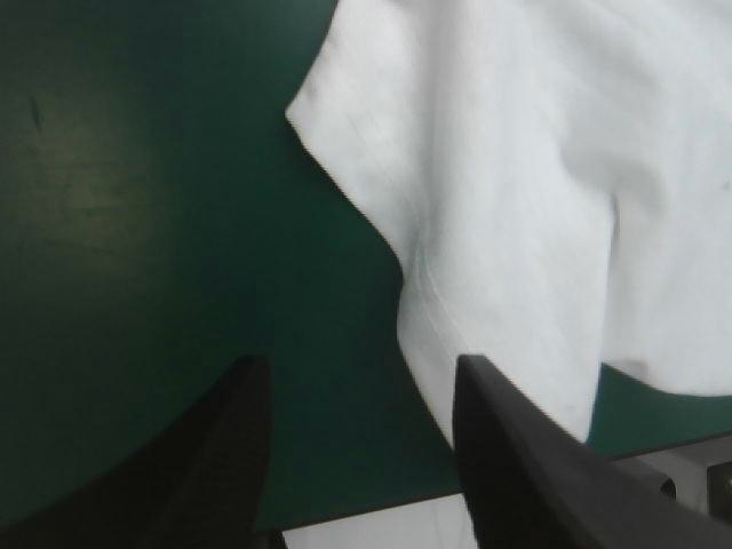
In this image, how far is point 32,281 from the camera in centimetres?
17.4

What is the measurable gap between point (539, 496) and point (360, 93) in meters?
0.122

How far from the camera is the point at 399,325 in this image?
0.186 meters

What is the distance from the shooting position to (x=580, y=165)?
6.89 inches

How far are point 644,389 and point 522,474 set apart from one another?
0.147 meters

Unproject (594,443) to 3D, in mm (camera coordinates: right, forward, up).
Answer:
(84, 206, -71)

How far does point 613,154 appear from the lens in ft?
0.572

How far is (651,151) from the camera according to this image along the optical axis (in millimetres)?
174

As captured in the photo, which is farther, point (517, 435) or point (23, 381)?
point (23, 381)

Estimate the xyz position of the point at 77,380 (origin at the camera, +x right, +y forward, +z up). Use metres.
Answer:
(-0.092, 0.185, -0.043)

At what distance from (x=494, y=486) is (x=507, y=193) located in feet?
0.334

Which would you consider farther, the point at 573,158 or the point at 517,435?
the point at 573,158

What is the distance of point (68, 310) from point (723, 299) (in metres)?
0.212

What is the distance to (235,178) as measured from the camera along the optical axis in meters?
0.170

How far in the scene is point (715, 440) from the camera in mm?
212

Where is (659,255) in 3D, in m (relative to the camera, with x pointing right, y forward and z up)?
(0.096, 0.184, -0.003)

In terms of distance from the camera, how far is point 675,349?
195mm

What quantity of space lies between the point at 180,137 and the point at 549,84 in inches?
4.27

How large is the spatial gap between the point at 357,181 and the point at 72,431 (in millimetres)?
127

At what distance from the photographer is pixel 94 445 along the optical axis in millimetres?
193
